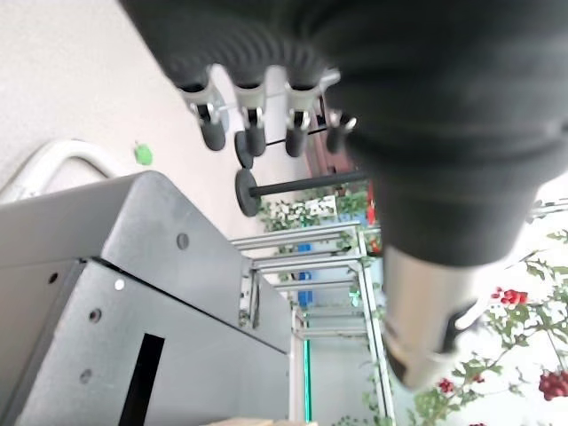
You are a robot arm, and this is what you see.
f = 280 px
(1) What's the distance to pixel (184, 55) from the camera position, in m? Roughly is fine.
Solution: 0.09 m
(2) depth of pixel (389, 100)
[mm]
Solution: 61 mm
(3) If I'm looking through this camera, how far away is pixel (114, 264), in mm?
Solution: 240 mm
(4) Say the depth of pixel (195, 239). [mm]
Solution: 363 mm
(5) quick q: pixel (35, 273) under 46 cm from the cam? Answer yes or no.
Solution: yes
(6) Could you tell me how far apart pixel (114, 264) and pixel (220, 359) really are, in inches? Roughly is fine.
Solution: 8 in
